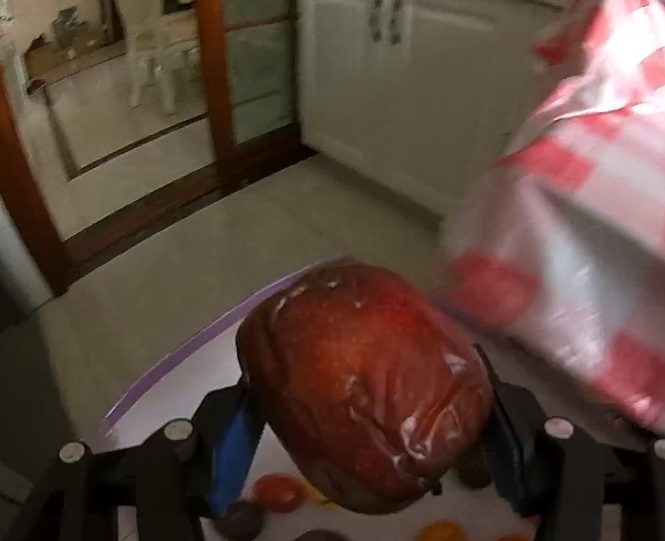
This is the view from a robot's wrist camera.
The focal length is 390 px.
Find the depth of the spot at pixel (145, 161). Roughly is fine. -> 1.6 m.
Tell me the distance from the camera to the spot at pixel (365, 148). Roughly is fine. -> 1.2 m.
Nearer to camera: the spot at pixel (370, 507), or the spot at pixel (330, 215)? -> The spot at pixel (370, 507).
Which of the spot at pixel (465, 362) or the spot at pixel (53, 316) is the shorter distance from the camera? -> The spot at pixel (465, 362).
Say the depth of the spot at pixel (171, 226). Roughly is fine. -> 1.3 m.
